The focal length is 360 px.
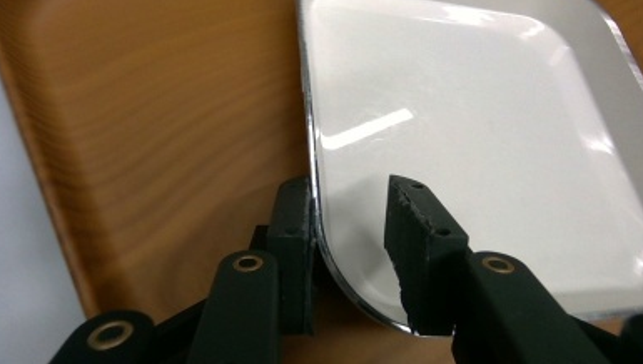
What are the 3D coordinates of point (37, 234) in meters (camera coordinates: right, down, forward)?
(-0.080, 0.015, 0.101)

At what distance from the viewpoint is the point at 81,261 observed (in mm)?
92

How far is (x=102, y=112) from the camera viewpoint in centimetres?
11.9

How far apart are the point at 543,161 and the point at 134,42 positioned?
6.69 inches

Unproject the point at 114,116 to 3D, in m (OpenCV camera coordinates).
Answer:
(-0.069, -0.022, 0.120)

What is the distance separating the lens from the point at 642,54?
20.5cm

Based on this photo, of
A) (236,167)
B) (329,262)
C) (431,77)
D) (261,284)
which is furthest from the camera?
(431,77)

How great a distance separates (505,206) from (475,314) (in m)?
0.08

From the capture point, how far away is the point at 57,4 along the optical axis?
5.08 inches

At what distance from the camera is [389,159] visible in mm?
128

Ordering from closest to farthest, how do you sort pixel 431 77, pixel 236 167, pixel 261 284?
pixel 261 284 < pixel 236 167 < pixel 431 77

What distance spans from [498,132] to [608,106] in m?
0.07

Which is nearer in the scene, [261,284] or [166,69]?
[261,284]

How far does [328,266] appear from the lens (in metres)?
0.10

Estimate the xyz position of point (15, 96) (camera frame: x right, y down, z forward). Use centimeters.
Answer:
(-8.9, -2.5, 10.4)

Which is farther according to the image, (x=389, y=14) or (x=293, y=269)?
(x=389, y=14)

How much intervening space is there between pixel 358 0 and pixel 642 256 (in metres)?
0.16

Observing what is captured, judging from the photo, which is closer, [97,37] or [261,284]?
[261,284]

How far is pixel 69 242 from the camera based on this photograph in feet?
0.30

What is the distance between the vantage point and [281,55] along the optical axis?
0.15 meters

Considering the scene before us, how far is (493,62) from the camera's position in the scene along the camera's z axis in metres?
0.17

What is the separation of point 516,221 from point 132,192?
13.2cm

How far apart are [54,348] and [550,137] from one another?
19.6 centimetres
